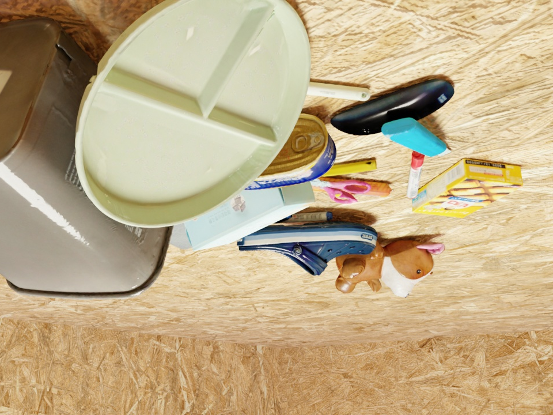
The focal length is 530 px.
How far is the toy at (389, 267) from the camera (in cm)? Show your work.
Opposite edges: (335, 263), (433, 266)
Actual size ≈ 19.1 cm
Size in pixels = sqrt((433 - 335)^2 + (266 - 263)^2) = 98 px
Depth = focal length * actual size / size in pixels = 530 * 19.1 / 98 = 103.3 cm
